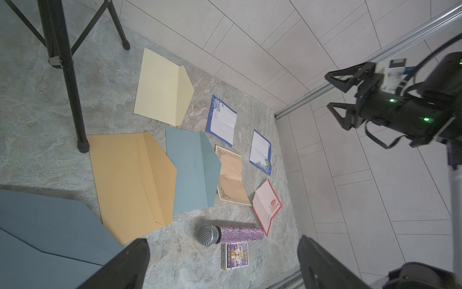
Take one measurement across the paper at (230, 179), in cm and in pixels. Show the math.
True size ≈ 17.7 cm
Edge pixels: (223, 147), (235, 202)
Apparent size = √((235 - 223)² + (202 - 147)²) = 56 px
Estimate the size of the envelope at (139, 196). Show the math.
True size ≈ 21.5 cm
Edge pixels: (127, 133), (146, 233)
Apparent size = √((146 - 127)² + (233 - 133)²) = 102 px
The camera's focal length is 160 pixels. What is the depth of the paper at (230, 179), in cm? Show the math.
Depth = focal length × true size / apparent size = 160 × 17.7 / 56 = 50.6 cm
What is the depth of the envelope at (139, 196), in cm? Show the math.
Depth = focal length × true size / apparent size = 160 × 21.5 / 102 = 33.7 cm
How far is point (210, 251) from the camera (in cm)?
42.4
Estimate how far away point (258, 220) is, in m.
0.566
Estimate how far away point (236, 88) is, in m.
0.723
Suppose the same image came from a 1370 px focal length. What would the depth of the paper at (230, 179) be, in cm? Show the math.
Depth = focal length × true size / apparent size = 1370 × 17.7 / 56 = 433.0 cm
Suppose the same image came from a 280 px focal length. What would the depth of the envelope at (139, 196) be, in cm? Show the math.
Depth = focal length × true size / apparent size = 280 × 21.5 / 102 = 59.0 cm
